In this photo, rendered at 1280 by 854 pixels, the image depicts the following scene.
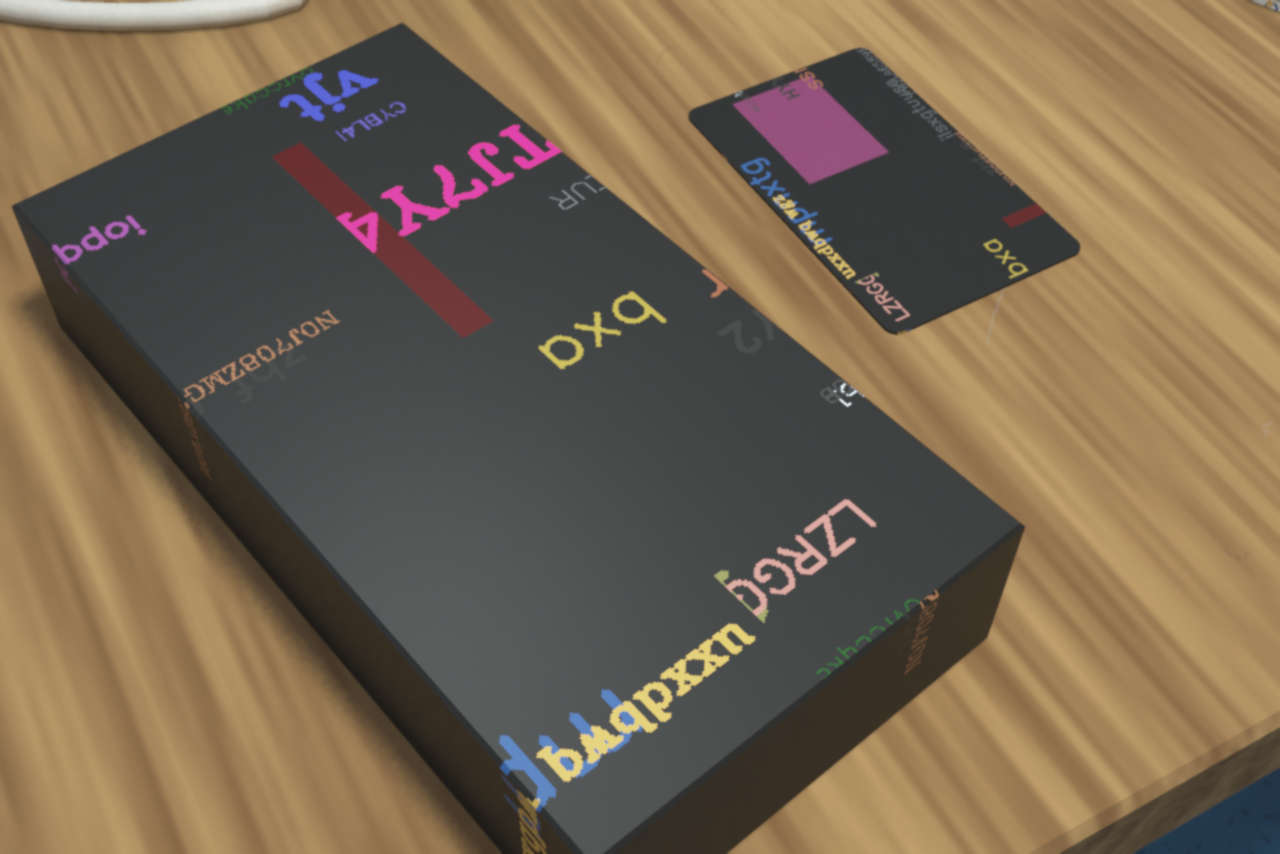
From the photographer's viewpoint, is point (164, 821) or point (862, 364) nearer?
point (164, 821)

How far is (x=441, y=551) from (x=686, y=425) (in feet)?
0.159

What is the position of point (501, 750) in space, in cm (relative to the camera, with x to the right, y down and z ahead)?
(-2.1, 4.8, 23.0)

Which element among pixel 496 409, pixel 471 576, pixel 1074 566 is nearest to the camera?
pixel 471 576

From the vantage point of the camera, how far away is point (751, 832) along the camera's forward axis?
26.0 centimetres

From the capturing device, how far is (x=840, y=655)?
0.241 m

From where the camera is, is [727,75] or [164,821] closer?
[164,821]

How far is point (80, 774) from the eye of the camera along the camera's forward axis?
0.267m

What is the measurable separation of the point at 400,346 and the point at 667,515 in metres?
0.061

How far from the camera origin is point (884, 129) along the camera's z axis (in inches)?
14.81

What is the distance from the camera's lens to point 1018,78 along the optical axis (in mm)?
391

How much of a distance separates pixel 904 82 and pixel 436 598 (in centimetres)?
20.6

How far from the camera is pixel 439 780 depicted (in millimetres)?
267

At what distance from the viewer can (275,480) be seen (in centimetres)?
26.2

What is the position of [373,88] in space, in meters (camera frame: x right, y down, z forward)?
(-0.056, -0.071, 0.328)

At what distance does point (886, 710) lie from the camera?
270 millimetres

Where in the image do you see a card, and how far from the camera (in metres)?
[883, 189], 0.362 metres

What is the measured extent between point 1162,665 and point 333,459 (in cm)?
15.3
